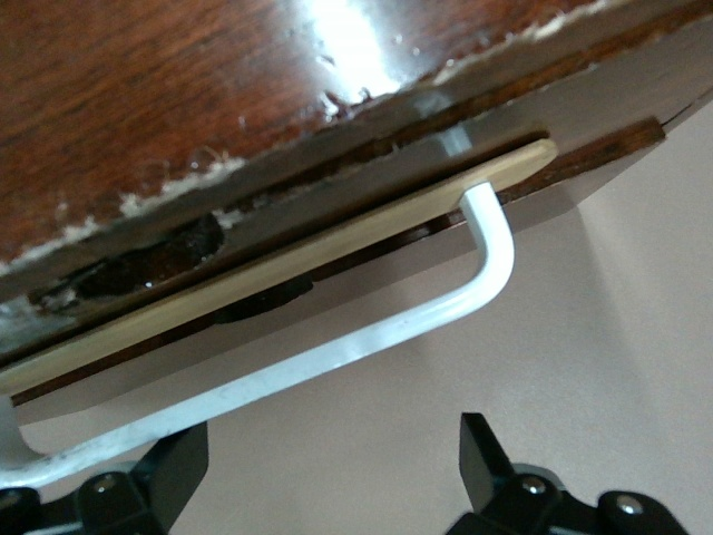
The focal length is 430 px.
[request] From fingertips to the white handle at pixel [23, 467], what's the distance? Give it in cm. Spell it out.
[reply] nine centimetres
